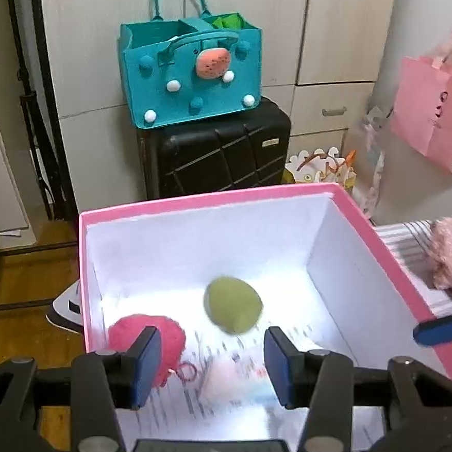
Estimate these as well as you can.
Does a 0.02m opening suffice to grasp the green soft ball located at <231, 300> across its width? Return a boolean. False
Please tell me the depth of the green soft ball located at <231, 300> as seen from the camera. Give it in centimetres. It's roughly 30.7cm from the lens.
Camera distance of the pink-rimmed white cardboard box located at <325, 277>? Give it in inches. Maybe 13.1in.
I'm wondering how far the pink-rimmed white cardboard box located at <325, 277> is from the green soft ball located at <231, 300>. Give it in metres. My estimate is 0.092m.
